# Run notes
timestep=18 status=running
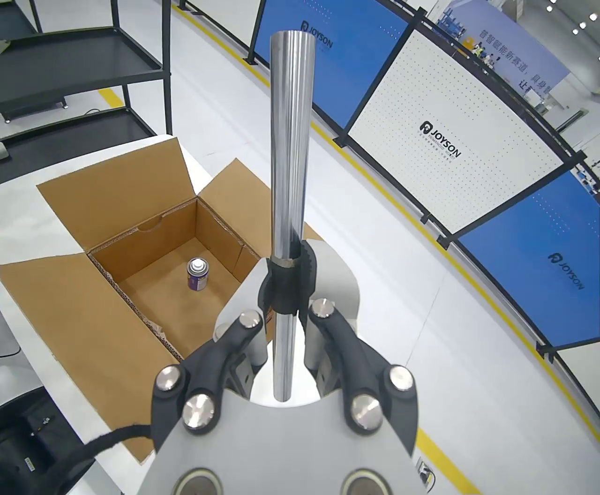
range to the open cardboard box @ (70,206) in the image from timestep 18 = 0.3 meters
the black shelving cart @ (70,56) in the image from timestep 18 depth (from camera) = 0.7 meters
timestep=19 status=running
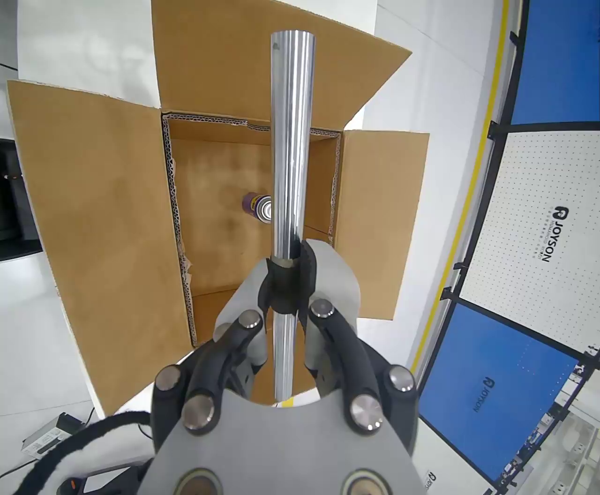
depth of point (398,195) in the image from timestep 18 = 2.3 meters
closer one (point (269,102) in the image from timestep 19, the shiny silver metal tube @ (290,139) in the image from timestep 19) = the shiny silver metal tube @ (290,139) in the image from timestep 19
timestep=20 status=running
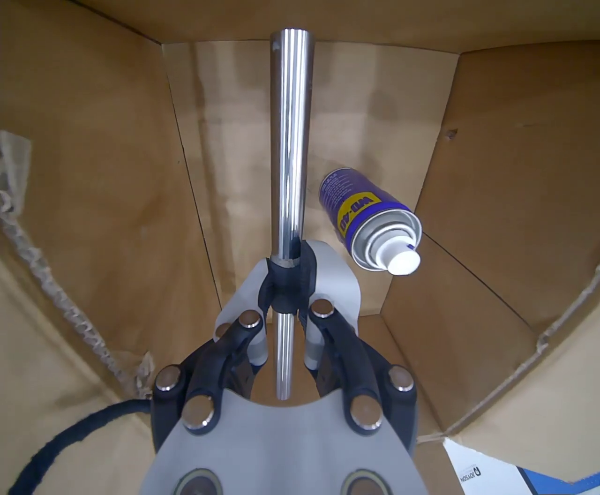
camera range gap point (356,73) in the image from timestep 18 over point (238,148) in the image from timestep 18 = 0.3 meters
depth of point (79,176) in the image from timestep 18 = 0.3 meters
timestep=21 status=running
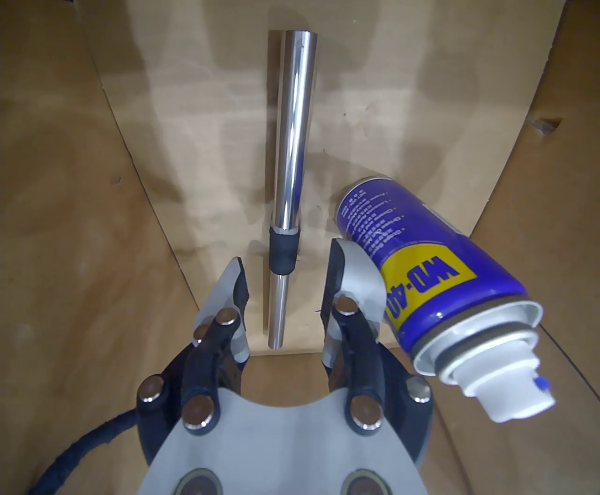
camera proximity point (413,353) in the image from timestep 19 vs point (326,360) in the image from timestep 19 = point (326,360) in the image from timestep 19
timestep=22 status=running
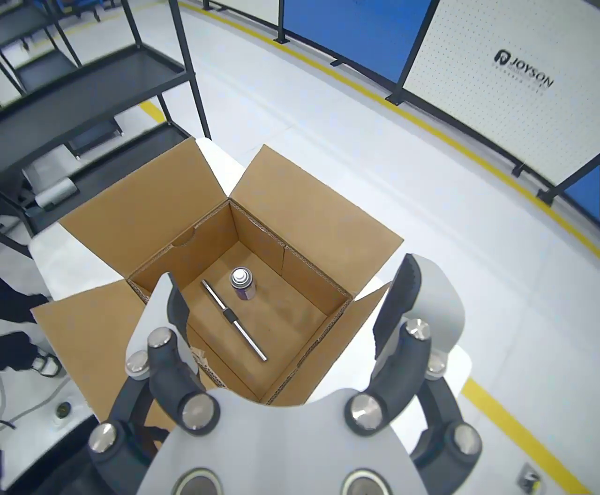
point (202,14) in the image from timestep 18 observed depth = 2.7 meters
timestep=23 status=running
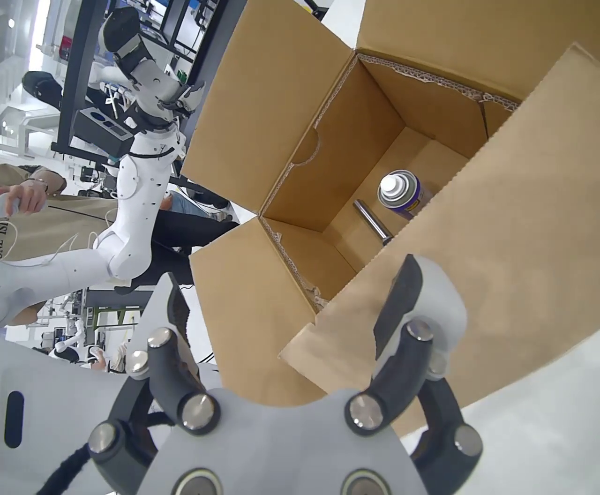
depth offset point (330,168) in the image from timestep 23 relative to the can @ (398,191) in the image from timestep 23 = 0.1 meters
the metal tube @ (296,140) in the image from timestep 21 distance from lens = 0.1 meters
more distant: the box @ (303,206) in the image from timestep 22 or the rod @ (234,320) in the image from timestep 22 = the rod
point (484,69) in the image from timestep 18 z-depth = 1.4 meters
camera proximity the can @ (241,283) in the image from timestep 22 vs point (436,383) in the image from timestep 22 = point (436,383) in the image from timestep 22
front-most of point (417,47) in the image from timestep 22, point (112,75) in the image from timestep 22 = point (112,75) in the image from timestep 22
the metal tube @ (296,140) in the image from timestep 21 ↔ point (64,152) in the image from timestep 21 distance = 0.1 meters
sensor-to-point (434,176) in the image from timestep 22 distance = 1.6 meters
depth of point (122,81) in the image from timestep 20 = 0.1 meters
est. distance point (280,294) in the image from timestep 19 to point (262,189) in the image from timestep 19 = 0.4 meters
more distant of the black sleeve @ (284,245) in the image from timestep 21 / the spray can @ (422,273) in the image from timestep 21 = the black sleeve
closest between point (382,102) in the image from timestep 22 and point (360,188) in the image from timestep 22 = point (360,188) in the image from timestep 22
